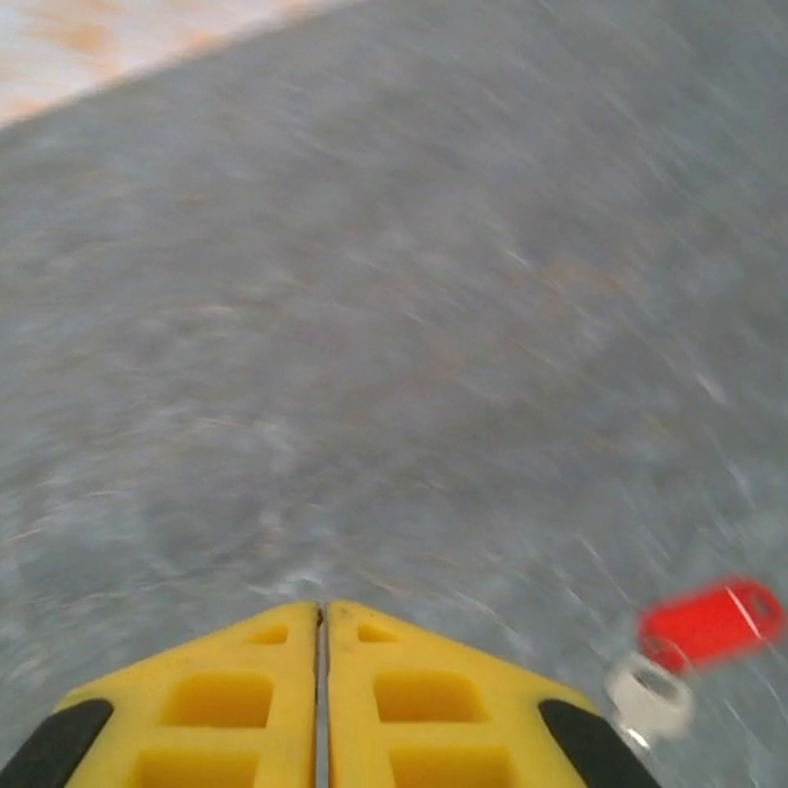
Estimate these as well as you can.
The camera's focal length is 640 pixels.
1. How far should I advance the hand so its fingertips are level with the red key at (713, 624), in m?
The forward offset of the red key at (713, 624) from the gripper's fingertips along the approach axis is 0.098m.
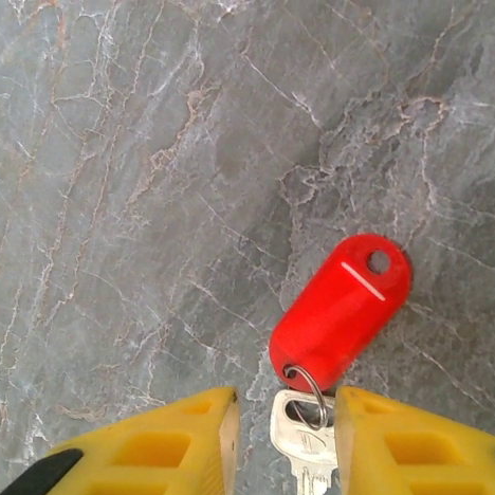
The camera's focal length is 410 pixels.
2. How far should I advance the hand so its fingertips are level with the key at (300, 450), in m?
The forward offset of the key at (300, 450) from the gripper's fingertips along the approach axis is 0.011m.
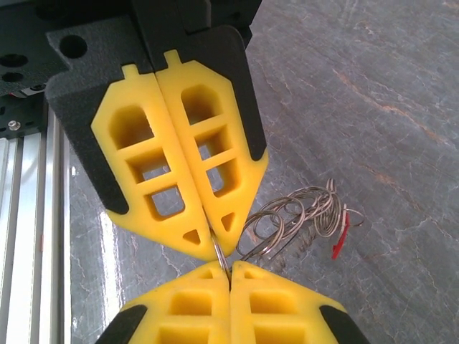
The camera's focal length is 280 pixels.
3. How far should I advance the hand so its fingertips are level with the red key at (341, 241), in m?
The forward offset of the red key at (341, 241) from the gripper's fingertips along the approach axis is 0.157m.
